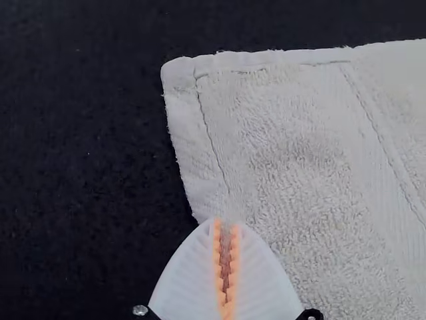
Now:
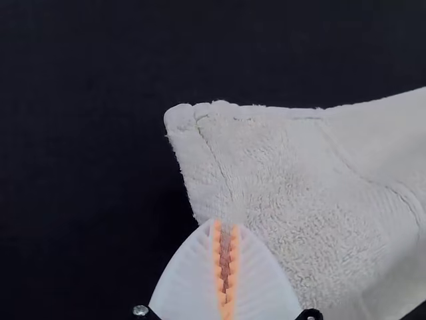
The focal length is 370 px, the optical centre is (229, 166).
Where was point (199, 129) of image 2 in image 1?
moved
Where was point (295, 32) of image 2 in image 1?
out of view
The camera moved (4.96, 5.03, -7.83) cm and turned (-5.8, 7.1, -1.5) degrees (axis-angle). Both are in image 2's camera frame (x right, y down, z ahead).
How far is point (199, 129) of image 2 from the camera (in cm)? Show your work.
In image 1: it moved, so can't triangulate
Depth ≈ 15.1 cm
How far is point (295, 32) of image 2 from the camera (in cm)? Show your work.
In image 1: out of view, so can't triangulate
Depth ≈ 25.1 cm
